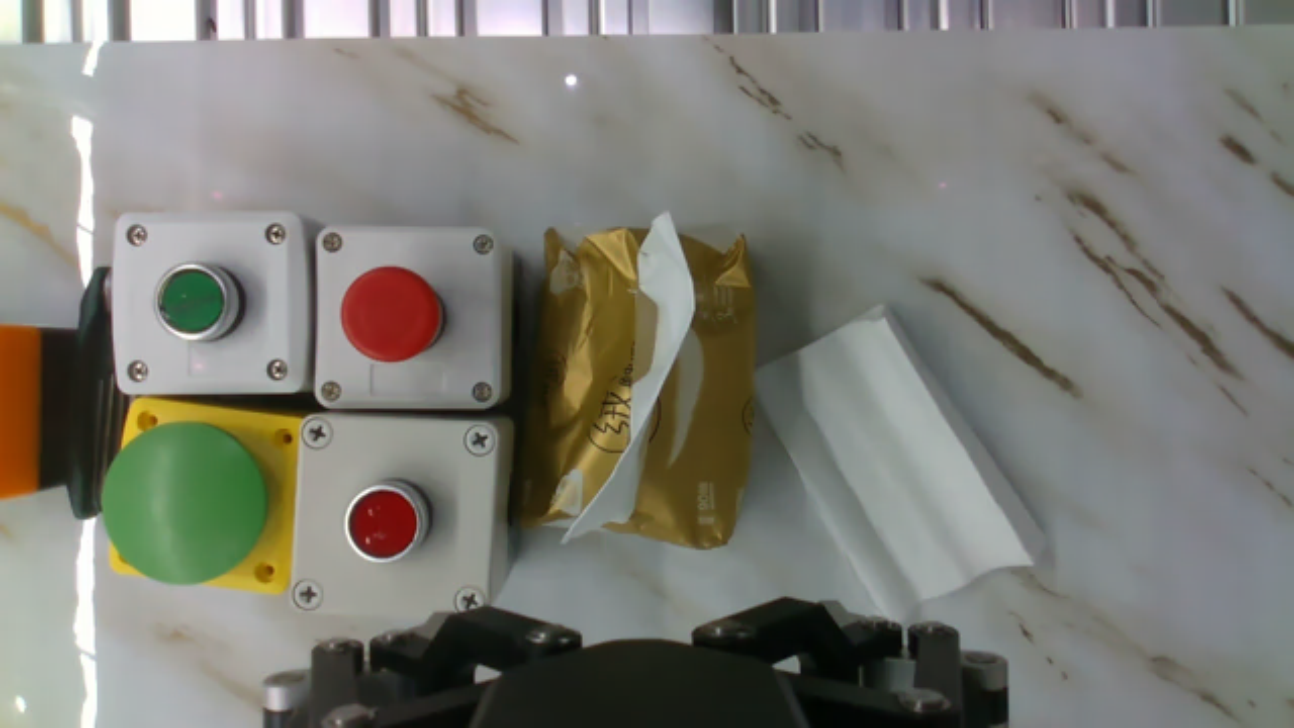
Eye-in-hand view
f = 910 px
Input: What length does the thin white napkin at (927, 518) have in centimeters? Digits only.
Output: 12.9
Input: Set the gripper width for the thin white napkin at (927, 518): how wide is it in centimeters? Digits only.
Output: 7.6
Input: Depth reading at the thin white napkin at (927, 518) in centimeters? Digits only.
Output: 41.5
